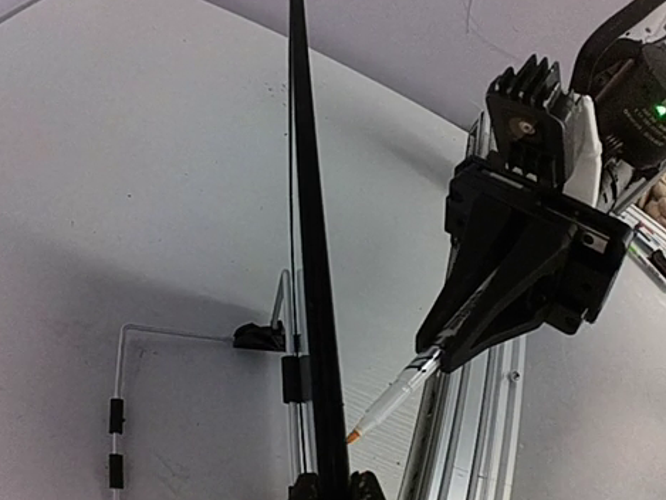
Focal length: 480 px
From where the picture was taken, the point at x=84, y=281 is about 38.7 cm away.
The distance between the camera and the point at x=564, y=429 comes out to 47.2 cm.
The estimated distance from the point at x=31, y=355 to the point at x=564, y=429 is 53.2 cm.
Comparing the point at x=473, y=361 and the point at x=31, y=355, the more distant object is the point at x=473, y=361.
